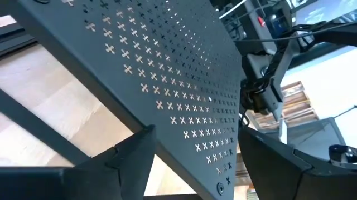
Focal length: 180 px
The off-center distance of the rack at (x=167, y=72) from the gripper centerline is 2.1 centimeters to the left.
The fingertips would come level with the rack at (x=167, y=72) after a forward move of 4.6 centimeters.
The vertical component of the rack at (x=167, y=72)'s offset from the gripper axis, in the wrist image, is 2.9 centimeters up.
